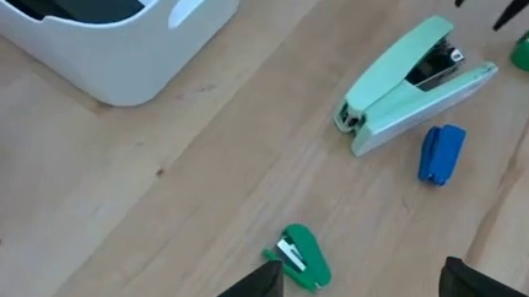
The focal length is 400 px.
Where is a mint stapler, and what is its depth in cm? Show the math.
Position in the image: (408, 87)
Opposite edges: (384, 54), (430, 117)
Apparent size = √((430 − 384)² + (117 − 54)²) = 78 px
True size ≈ 5.1 cm
Distance from the camera = focal length × true size / apparent size = 400 × 5.1 / 78 = 26.2 cm
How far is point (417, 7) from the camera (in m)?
0.32
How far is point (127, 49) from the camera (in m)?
0.18
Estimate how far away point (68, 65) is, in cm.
19.7
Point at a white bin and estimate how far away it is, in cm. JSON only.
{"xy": [120, 58], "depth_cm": 18.1}
